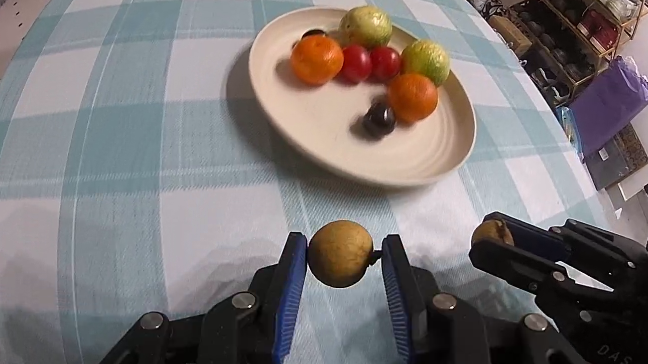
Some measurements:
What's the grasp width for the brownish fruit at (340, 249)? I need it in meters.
around 0.025 m
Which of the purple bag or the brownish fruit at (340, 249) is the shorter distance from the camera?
the brownish fruit
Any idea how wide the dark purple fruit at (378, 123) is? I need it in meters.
around 0.024 m
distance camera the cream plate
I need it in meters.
around 0.234 m
